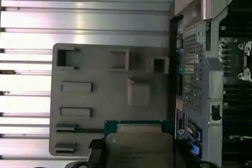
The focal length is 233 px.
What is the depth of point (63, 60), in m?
0.417
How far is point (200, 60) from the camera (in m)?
0.311
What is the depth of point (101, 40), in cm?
44.0
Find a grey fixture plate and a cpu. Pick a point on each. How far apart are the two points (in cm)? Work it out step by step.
Grey fixture plate: pixel (91, 67), depth: about 43.2 cm
Cpu: pixel (140, 162), depth: about 14.1 cm
Difference in the image plane: about 8.6 cm
Depth difference = 43.2 - 14.1 = 29.1 cm
Distance = sqrt(difference in the image plane^2 + depth difference^2) = sqrt(8.6^2 + 29.1^2) = 30.3 cm
